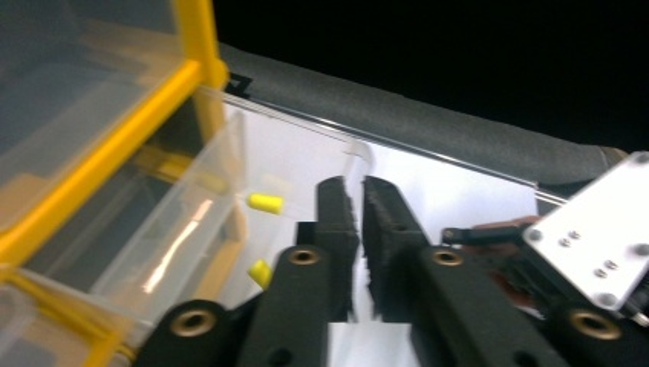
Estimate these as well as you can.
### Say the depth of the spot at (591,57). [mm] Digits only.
1140

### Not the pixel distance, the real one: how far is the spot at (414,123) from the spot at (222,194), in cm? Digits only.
134.3

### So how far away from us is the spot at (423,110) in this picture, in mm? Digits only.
1492

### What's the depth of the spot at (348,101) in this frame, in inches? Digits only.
58.3

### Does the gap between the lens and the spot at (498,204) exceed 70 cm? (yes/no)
no

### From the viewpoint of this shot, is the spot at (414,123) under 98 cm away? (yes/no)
no

